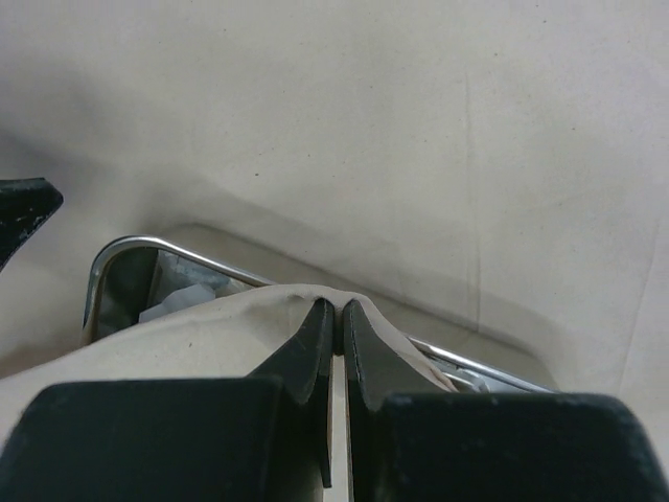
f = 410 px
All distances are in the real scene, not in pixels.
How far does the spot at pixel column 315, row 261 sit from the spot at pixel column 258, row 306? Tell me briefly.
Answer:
Around 0.055 meters.
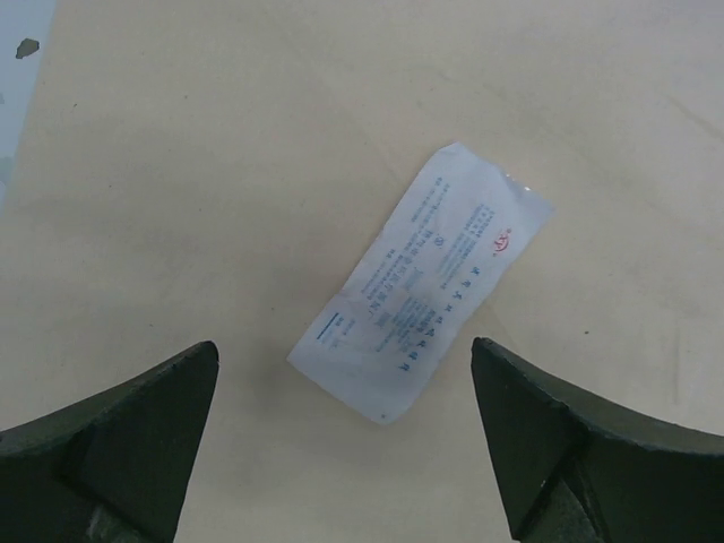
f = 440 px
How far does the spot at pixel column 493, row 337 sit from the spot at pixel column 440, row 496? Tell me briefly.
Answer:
Around 0.074 meters.
